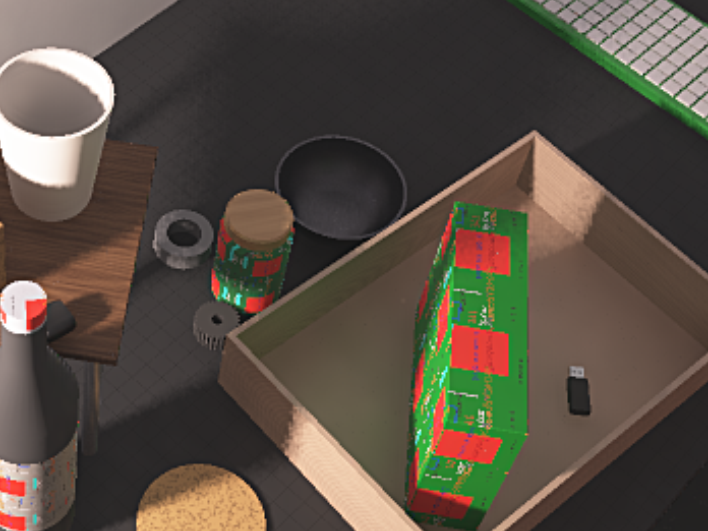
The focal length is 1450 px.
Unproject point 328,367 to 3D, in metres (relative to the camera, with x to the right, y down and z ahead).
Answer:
(-0.022, 0.088, 1.278)

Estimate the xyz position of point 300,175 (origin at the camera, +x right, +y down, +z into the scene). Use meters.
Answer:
(-0.051, -0.085, 1.383)

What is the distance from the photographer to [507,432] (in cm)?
108.1

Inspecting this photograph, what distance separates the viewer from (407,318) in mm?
1323

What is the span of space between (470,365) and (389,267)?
10.00 inches

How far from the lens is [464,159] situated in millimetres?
1450

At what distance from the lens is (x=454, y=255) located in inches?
45.90

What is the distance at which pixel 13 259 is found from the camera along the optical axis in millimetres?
1078

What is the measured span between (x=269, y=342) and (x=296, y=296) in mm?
57

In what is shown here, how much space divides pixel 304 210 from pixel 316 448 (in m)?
0.281

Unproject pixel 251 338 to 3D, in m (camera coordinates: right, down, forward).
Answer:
(-0.086, 0.062, 1.223)

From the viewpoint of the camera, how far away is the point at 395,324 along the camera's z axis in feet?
4.319

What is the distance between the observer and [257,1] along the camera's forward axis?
1.534 m

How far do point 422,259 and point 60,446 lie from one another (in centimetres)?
46.2

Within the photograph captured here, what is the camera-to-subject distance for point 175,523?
45.85 inches

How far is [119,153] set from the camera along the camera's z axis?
3.791ft
